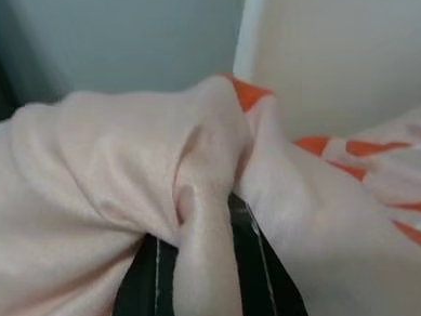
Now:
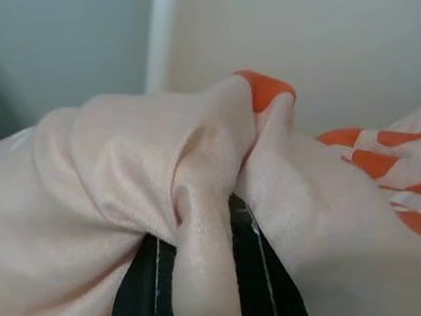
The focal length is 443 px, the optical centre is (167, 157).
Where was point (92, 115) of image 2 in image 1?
moved
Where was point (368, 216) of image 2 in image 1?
moved
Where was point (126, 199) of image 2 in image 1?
moved
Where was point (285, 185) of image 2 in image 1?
moved
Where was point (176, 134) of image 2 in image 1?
moved
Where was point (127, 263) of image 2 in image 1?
moved
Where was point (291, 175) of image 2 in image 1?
moved
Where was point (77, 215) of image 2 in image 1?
moved
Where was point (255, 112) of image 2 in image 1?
moved
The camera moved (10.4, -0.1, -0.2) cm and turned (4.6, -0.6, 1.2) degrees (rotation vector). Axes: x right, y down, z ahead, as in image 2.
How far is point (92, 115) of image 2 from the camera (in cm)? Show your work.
Same point in image 1: it moved, so can't triangulate
Estimated depth: about 11.0 cm
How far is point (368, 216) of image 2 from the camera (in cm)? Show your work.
Same point in image 1: it moved, so can't triangulate
Estimated depth: about 9.6 cm
